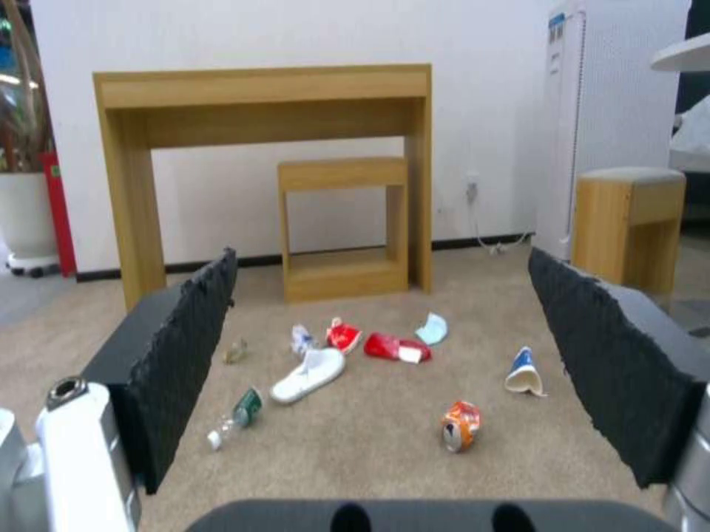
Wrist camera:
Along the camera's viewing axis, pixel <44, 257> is 85 inches out.
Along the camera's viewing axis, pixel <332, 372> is 42 inches out.
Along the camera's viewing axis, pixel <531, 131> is 89 inches out.
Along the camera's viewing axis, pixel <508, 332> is 51 inches out.
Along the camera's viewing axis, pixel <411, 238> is 71 inches out.
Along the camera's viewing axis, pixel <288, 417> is 37 inches out.
